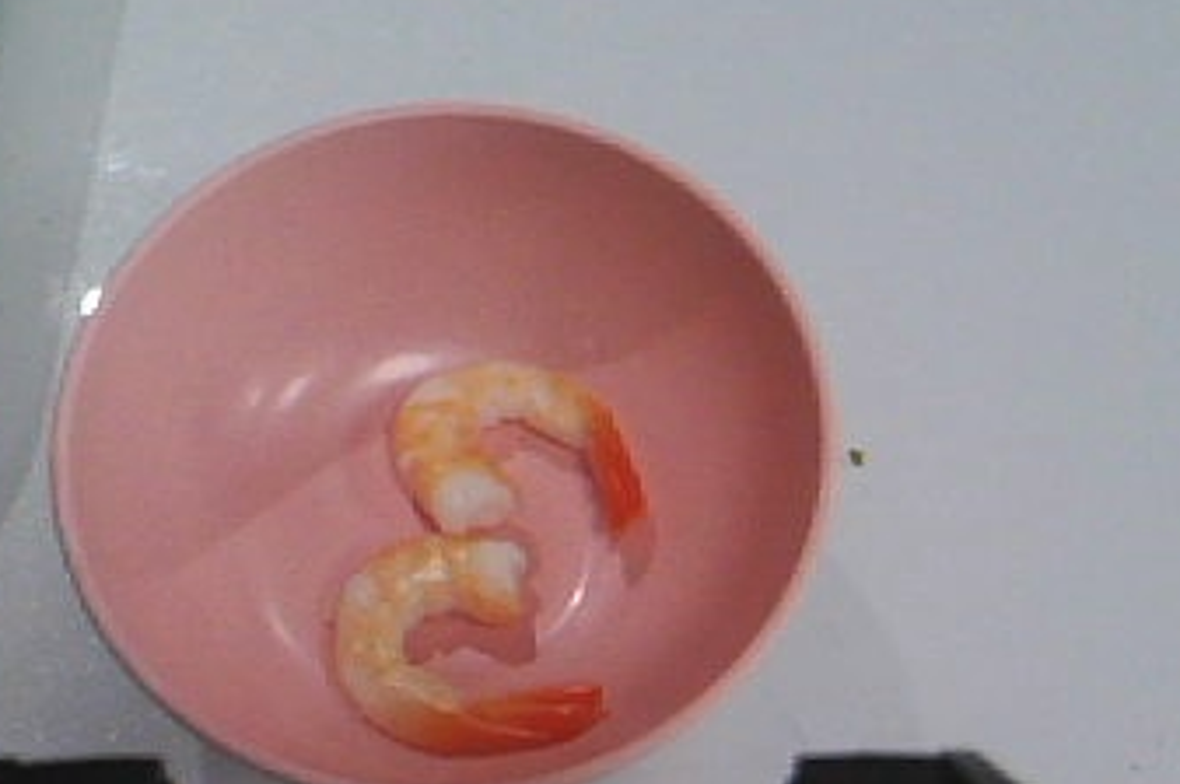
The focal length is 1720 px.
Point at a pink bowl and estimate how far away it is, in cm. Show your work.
Location: (386, 250)
Edge pixels: (180, 715), (702, 193)
Span in the image = √((702 - 180)² + (715 - 193)²) = 738 px
Real span ≈ 13.2 cm
Depth = focal length × real span / span in the image = 1720 × 13.2 / 738 = 30.8 cm
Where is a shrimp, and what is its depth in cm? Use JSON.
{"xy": [432, 575], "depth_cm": 32.9}
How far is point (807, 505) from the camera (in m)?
0.29
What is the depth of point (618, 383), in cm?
34.2
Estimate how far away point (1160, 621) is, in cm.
33.6
